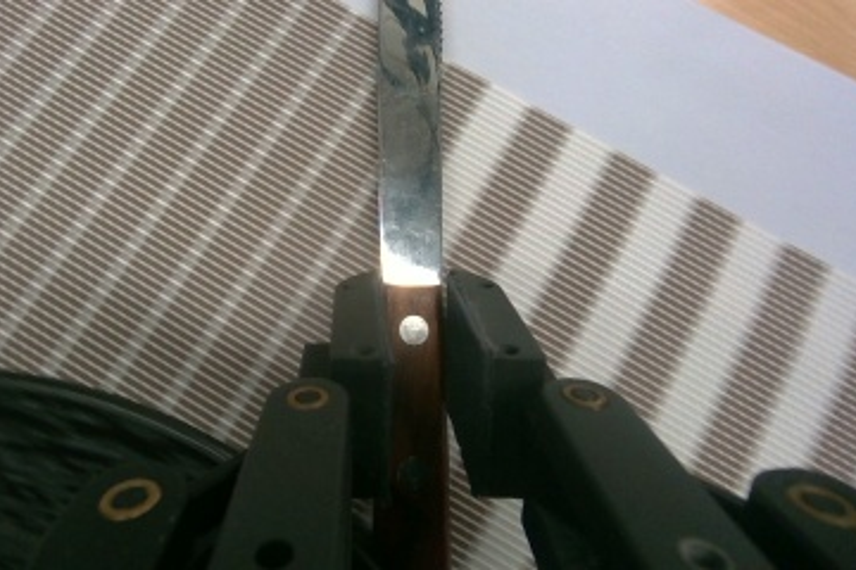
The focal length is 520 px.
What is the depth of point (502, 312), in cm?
8.4
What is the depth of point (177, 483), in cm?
6.0
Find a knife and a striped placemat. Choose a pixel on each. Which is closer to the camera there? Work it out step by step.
Knife: pixel (410, 516), depth ≈ 8.7 cm
Striped placemat: pixel (120, 150), depth ≈ 11.8 cm
Depths: 8.7 < 11.8
Closer to the camera: knife
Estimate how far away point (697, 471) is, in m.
0.11
